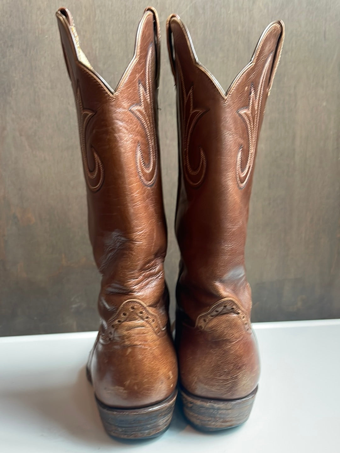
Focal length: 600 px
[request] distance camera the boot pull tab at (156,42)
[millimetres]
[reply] 499mm
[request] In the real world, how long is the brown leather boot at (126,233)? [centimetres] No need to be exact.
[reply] 35cm
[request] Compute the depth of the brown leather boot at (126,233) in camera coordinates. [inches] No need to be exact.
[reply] 19in
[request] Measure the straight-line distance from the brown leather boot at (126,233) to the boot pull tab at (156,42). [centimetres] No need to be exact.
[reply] 16cm
